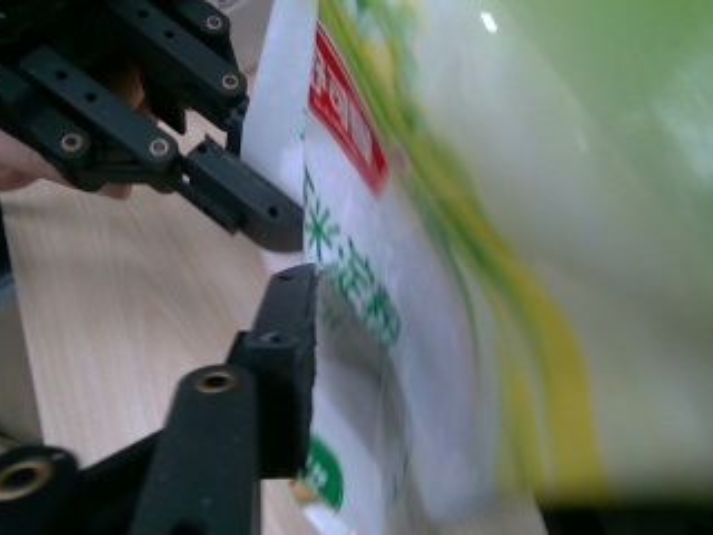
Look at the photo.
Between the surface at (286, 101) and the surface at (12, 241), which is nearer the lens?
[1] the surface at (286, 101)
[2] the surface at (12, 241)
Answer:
1
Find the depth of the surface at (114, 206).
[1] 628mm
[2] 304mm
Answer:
2
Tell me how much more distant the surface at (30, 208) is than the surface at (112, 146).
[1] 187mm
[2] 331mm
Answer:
1
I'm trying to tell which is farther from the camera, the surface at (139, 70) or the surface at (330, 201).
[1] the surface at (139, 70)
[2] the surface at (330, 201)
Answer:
1
